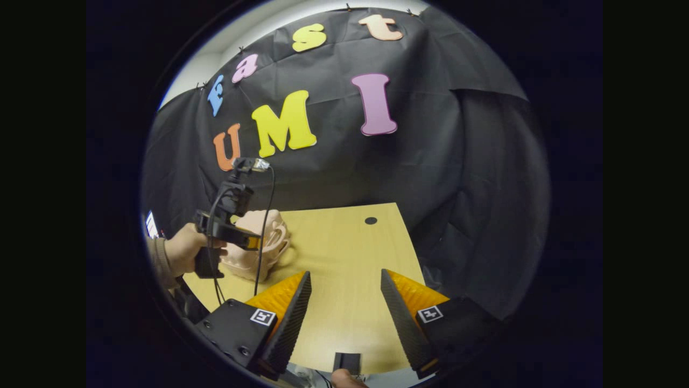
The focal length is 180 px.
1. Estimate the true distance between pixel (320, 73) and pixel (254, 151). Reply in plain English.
The distance from pixel (320, 73) to pixel (254, 151) is 23.3 inches.
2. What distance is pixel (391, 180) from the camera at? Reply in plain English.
Measured from the camera, pixel (391, 180) is 32.1 inches away.
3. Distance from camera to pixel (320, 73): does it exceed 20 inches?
Yes.
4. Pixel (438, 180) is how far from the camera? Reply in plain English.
Pixel (438, 180) lies at roughly 30.8 inches from the camera.
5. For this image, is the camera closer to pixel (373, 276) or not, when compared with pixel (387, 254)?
Yes.
